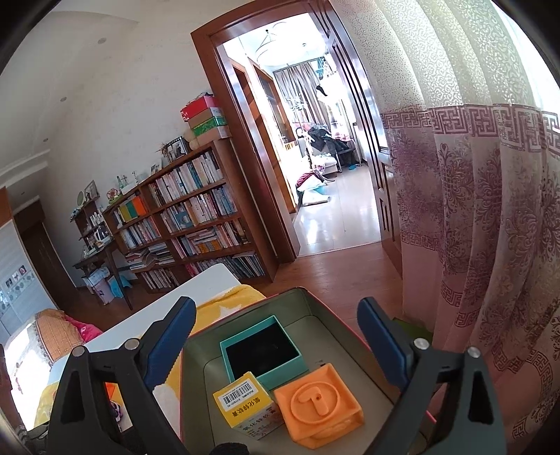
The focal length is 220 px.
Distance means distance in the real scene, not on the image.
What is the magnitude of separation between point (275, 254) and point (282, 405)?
64.35 inches

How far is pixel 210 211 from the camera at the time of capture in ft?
5.009

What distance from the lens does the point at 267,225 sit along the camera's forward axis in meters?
1.662

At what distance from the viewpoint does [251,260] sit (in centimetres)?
163.5

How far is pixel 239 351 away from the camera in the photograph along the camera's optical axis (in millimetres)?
236

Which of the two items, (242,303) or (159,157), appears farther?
(159,157)

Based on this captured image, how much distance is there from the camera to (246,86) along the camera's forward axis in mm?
2114

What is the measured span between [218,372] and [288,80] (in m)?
5.398

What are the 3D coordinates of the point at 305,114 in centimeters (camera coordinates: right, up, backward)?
(64.5, 269.5, -409.2)

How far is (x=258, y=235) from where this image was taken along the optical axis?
1.566m

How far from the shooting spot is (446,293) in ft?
1.315

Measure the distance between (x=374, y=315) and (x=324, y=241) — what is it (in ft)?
6.260

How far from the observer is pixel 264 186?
1517mm

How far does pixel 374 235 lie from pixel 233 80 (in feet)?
5.591

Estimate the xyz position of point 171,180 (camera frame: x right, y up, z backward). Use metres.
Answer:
(-0.799, 0.449, -1.480)

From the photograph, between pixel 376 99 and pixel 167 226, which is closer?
pixel 376 99
